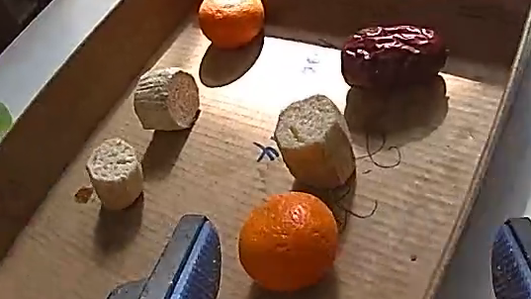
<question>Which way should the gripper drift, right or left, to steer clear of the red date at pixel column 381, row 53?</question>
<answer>left</answer>
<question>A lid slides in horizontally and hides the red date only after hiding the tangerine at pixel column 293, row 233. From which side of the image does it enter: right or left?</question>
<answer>left</answer>
